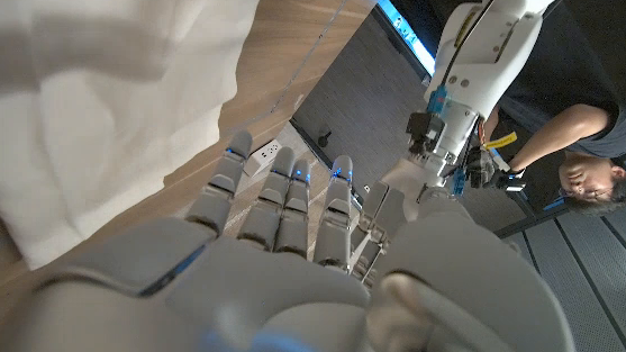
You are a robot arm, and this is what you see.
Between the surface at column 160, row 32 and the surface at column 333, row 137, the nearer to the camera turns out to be the surface at column 160, row 32.
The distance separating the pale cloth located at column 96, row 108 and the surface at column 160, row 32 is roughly 7cm.
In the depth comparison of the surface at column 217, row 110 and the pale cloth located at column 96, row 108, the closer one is the pale cloth located at column 96, row 108.
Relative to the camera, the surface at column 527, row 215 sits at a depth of 174cm.
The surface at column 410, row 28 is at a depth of 170cm.
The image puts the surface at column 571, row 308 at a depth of 129cm.
